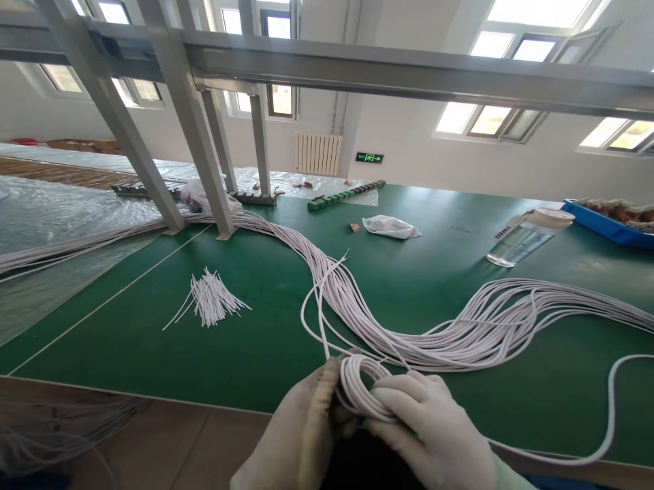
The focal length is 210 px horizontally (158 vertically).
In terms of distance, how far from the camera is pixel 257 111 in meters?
0.594

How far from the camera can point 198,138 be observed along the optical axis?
40.0cm

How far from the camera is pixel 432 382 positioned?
0.239 m

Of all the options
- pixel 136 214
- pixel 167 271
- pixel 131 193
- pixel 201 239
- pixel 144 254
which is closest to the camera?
pixel 167 271

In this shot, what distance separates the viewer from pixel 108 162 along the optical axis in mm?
1060

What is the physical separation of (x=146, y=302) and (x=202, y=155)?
383mm

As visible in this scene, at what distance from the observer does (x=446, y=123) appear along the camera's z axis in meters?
2.618

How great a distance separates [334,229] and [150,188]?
0.491 m

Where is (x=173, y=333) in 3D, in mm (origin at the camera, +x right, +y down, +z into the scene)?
(-246, 188, 347)

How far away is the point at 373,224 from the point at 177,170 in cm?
104.7

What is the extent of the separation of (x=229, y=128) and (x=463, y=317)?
327.6 centimetres

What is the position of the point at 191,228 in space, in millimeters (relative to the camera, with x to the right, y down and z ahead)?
(-388, -63, 617)

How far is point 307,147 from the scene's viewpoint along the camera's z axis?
2.719 m

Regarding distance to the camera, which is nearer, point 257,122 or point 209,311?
point 209,311

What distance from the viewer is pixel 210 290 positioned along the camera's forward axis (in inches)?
16.52

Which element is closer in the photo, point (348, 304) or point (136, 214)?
point (348, 304)

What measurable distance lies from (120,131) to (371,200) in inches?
30.49

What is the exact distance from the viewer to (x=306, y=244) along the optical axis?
54.8 cm

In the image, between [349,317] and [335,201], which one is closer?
[349,317]

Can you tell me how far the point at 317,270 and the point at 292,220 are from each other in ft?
1.142

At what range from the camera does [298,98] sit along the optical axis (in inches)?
86.77

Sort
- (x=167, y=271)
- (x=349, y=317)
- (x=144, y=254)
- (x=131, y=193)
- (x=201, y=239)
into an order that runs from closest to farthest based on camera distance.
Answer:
(x=349, y=317)
(x=167, y=271)
(x=144, y=254)
(x=201, y=239)
(x=131, y=193)

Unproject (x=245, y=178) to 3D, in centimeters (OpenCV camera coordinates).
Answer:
(-38.4, -41.5, 101.0)
